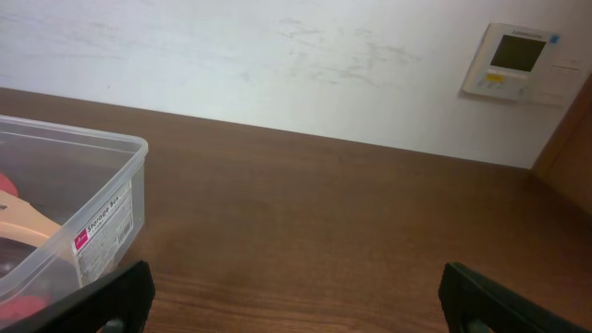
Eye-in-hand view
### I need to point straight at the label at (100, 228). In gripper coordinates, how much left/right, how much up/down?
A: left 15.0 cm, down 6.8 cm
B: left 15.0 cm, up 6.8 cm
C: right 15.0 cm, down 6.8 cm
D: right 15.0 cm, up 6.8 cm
A

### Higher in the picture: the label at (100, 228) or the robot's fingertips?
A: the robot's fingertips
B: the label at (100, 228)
B

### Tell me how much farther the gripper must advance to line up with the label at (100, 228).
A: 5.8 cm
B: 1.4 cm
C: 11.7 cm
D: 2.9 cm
C

